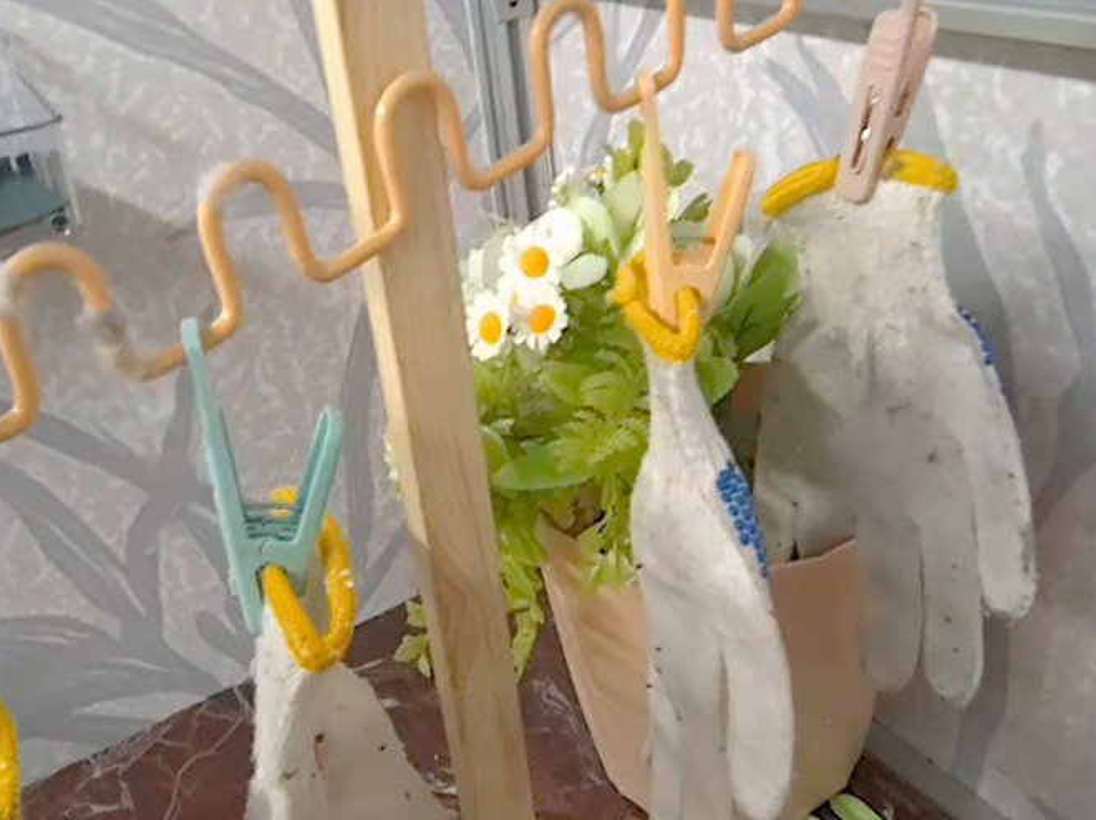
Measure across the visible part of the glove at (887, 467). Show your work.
Real span: about 20.0 cm
Edge pixels: (838, 196), (927, 683)
Span in the image = sqrt((927 - 838)^2 + (683 - 196)^2) = 495 px
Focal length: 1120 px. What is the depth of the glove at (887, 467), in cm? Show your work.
Depth = focal length * real span / span in the image = 1120 * 20.0 / 495 = 45.3 cm
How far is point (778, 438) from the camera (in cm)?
48.2
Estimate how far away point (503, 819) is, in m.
0.38
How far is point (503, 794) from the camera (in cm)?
37.5
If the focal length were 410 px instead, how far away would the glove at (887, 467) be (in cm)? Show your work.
Depth = focal length * real span / span in the image = 410 * 20.0 / 495 = 16.6 cm
